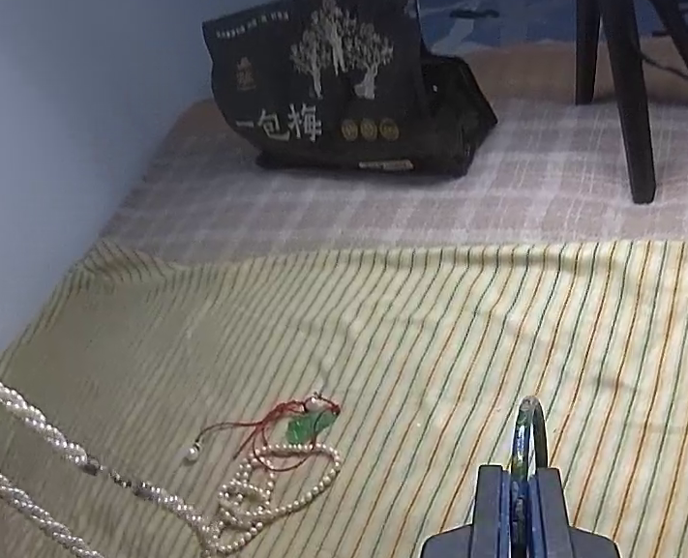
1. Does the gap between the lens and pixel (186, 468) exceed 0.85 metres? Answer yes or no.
no
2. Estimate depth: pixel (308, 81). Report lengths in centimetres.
44.5 centimetres
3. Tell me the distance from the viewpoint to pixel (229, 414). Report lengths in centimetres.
35.6 centimetres
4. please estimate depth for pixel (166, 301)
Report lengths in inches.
18.4 inches
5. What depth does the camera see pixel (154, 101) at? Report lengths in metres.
0.690 metres
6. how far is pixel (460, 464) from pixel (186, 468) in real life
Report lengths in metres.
0.175 metres
